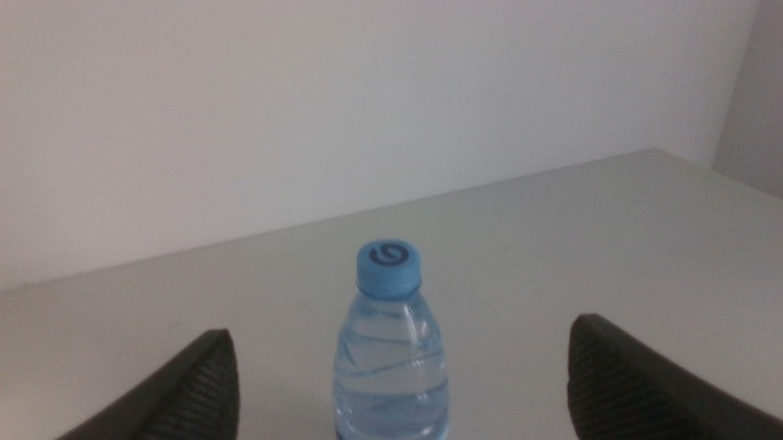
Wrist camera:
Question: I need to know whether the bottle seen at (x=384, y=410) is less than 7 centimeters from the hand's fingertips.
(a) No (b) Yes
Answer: a

